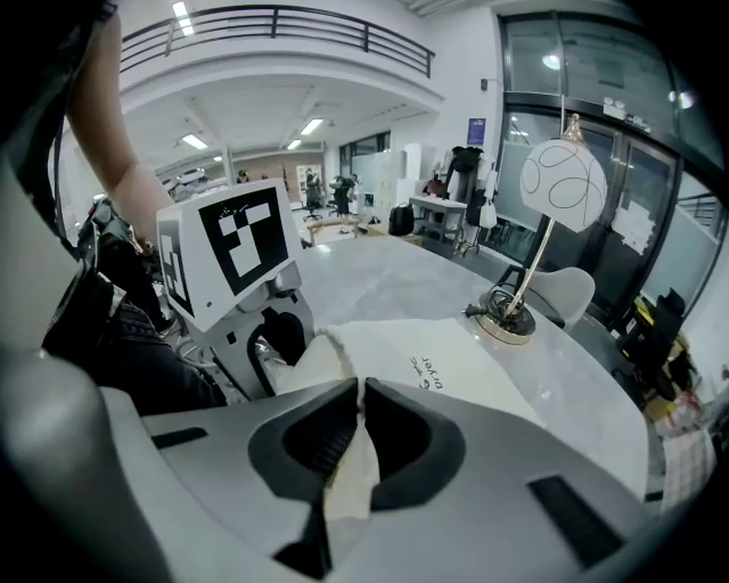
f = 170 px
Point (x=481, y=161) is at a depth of 168.3 cm.
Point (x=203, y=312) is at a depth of 6.9 cm.
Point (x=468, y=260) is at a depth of 230.5 cm.
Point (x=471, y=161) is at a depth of 175.3 cm.
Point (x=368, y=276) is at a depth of 47.6 cm.
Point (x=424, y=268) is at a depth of 52.1 cm.
